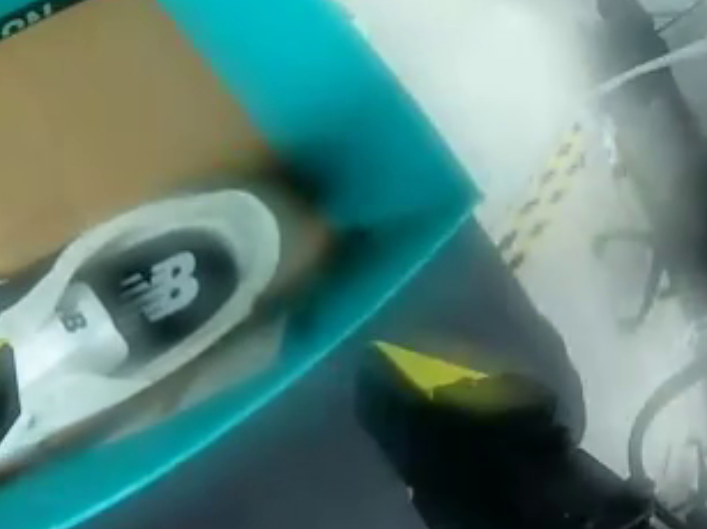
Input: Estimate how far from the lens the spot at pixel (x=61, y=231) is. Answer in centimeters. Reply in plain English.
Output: Looking through the camera, the spot at pixel (x=61, y=231) is about 27.5 cm away.
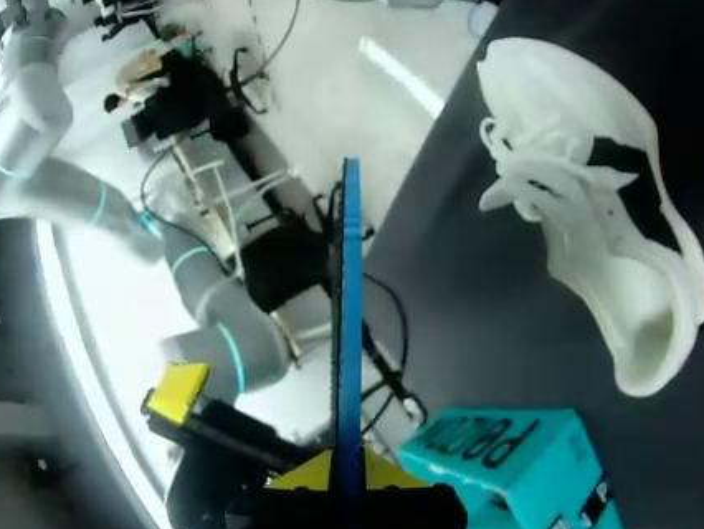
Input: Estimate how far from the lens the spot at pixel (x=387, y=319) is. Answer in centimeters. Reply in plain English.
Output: Looking through the camera, the spot at pixel (x=387, y=319) is about 78.0 cm away.
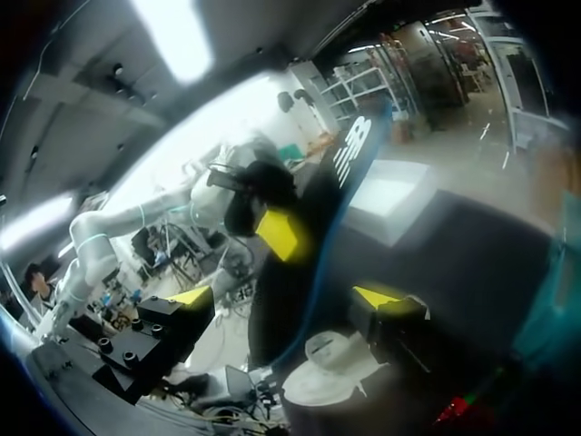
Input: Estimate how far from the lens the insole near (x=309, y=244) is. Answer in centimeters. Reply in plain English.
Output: Looking through the camera, the insole near (x=309, y=244) is about 14.3 cm away.
